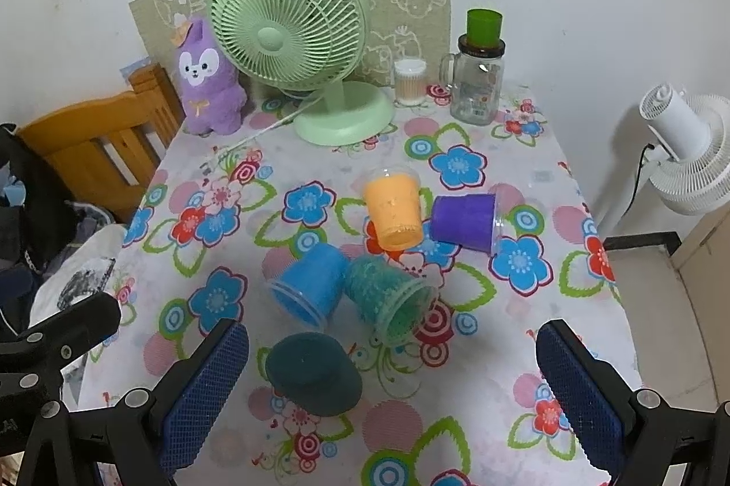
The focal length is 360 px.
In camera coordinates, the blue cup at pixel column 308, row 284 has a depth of 34 centimeters.
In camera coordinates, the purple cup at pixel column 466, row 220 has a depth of 39 centimeters.
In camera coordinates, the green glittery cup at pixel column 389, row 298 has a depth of 32 centimeters.
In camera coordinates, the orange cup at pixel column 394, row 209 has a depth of 40 centimeters.
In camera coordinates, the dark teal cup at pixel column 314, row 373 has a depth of 24 centimeters.
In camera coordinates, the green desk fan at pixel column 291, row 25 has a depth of 35 centimeters.
